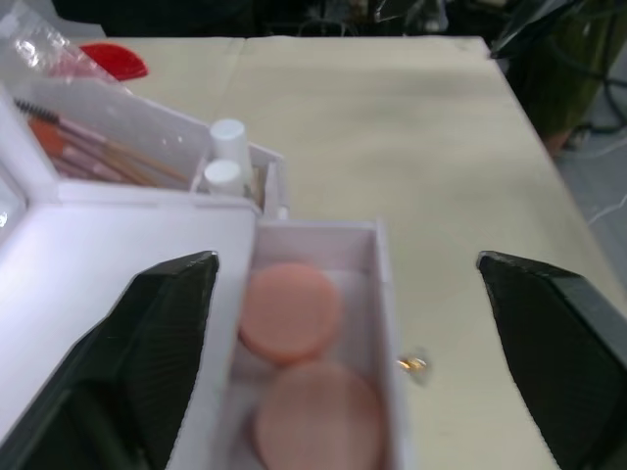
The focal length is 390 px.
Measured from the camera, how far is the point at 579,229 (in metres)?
0.35

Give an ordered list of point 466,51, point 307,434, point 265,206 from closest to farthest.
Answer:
point 307,434
point 265,206
point 466,51

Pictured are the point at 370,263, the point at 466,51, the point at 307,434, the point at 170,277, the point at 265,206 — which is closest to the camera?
the point at 170,277

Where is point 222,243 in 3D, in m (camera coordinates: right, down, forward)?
(-0.047, 0.006, 0.200)

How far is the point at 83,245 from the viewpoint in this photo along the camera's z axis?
20.3 centimetres

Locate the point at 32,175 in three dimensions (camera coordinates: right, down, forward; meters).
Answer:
(-0.152, -0.030, 0.204)

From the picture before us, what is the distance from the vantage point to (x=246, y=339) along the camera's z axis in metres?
0.19

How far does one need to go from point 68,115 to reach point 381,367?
0.26m

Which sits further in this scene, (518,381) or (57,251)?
(57,251)

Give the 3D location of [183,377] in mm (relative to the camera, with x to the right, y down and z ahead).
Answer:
(-26, 29, 75)

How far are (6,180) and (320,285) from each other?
0.586 feet

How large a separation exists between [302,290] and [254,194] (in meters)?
0.11

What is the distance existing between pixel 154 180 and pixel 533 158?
392mm

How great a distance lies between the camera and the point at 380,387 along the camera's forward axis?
179 millimetres

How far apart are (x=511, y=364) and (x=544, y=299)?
21mm

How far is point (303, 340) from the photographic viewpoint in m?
0.19

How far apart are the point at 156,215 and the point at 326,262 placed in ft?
0.33

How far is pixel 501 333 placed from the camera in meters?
0.09

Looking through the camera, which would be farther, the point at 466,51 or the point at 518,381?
the point at 466,51

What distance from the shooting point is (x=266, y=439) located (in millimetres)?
161

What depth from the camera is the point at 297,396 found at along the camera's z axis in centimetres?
17.3

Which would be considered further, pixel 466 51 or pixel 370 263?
pixel 466 51

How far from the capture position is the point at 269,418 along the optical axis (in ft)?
0.55
